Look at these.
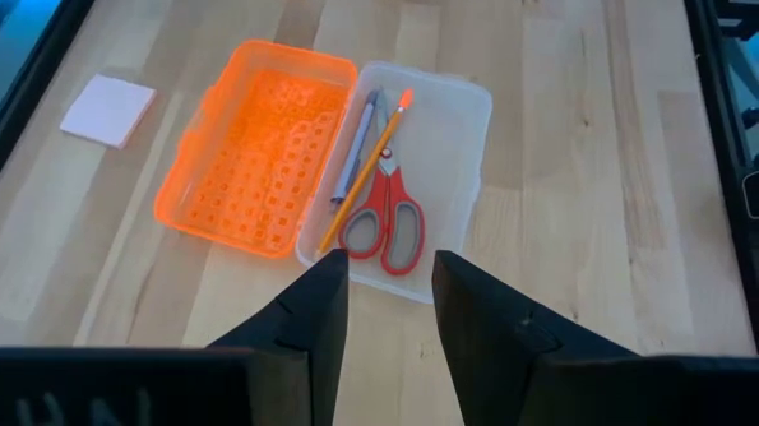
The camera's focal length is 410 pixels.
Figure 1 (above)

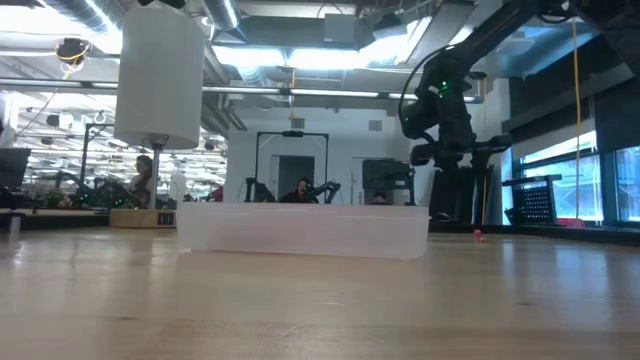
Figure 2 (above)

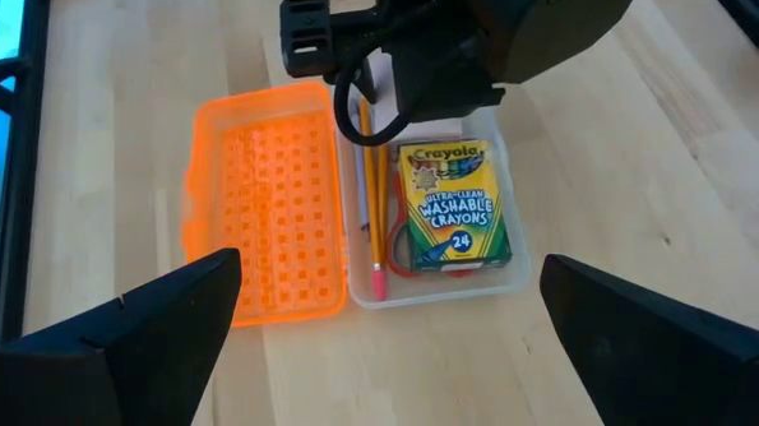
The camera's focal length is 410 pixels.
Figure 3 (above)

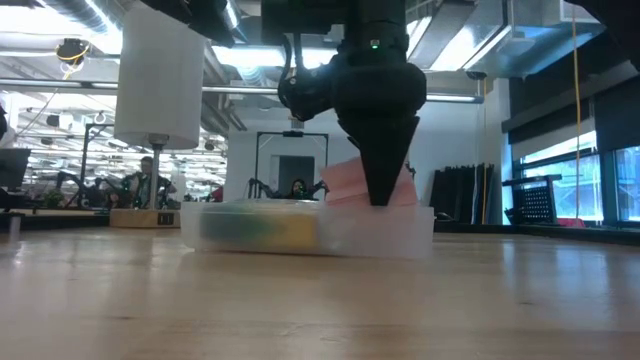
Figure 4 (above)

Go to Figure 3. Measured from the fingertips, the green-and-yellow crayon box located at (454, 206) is 20.9 centimeters away.
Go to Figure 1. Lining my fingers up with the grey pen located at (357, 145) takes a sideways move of 0.8 centimeters to the left.
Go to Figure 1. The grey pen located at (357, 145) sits 40.6 centimeters from the camera.
